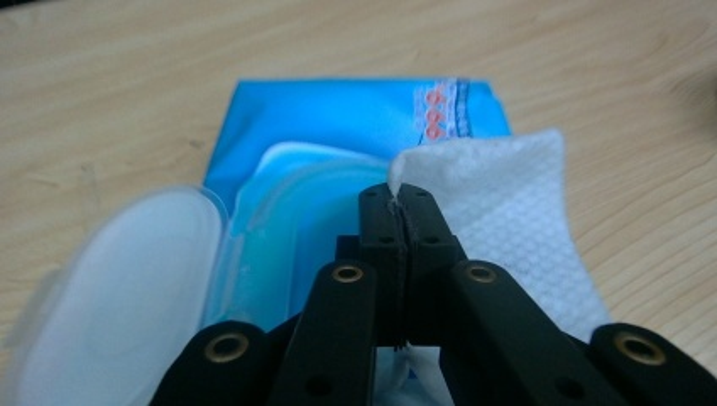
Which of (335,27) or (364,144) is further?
(335,27)

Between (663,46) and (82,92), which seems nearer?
(82,92)

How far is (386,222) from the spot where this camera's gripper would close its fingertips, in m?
0.026

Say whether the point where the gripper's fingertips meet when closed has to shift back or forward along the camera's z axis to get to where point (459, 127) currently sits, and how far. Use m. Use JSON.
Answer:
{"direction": "forward", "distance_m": 0.038}

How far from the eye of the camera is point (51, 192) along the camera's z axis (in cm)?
20.4

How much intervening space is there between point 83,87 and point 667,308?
36.4 cm

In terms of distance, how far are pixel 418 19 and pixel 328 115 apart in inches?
7.25

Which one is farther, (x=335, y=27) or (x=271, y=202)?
(x=335, y=27)

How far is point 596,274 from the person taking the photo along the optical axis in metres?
0.180

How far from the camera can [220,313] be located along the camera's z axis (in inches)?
3.96

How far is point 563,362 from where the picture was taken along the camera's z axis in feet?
0.166

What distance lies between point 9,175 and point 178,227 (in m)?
0.163

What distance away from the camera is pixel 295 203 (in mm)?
124

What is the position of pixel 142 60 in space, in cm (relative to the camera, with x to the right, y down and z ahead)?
(-15.5, -10.3, 26.1)

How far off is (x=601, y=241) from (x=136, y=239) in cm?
21.3

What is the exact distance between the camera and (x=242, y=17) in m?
0.286

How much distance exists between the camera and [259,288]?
10.6cm

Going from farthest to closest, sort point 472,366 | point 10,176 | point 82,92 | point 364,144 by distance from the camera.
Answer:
1. point 82,92
2. point 10,176
3. point 364,144
4. point 472,366

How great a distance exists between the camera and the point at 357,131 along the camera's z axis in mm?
147

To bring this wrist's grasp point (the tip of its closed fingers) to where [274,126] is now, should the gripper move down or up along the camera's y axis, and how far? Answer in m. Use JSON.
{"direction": "up", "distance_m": 0.038}

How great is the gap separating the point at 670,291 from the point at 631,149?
88 mm

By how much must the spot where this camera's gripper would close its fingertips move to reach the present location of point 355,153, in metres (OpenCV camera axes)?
(-0.011, -0.027, 0.032)

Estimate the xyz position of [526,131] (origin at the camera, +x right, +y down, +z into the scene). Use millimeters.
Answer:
(104, -45, 226)

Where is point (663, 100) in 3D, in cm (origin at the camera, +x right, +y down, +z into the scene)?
(20.1, -6.8, 24.0)

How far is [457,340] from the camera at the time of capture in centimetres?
6.9

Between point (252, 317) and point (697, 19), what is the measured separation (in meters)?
0.389

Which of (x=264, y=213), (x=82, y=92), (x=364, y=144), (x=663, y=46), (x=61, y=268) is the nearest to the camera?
(x=264, y=213)
